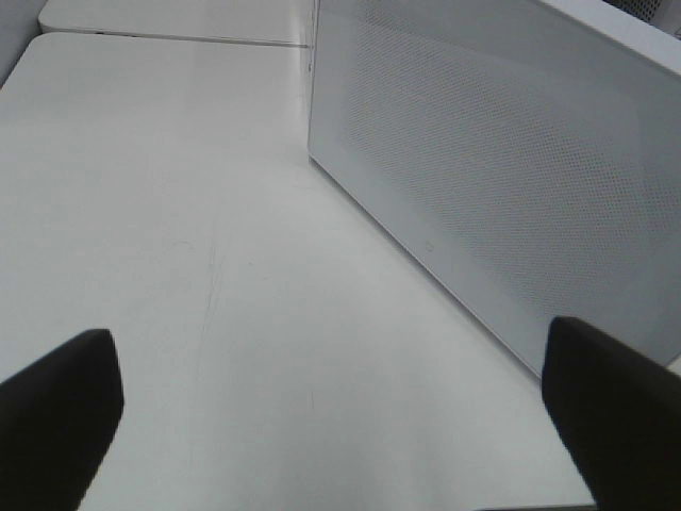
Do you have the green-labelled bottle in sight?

No

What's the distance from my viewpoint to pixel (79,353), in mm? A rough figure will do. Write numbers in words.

One hundred three millimetres

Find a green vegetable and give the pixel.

No green vegetable in this image

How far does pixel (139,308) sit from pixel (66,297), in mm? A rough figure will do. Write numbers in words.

Fifty-nine millimetres

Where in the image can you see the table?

(214,212)

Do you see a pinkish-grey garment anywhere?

No

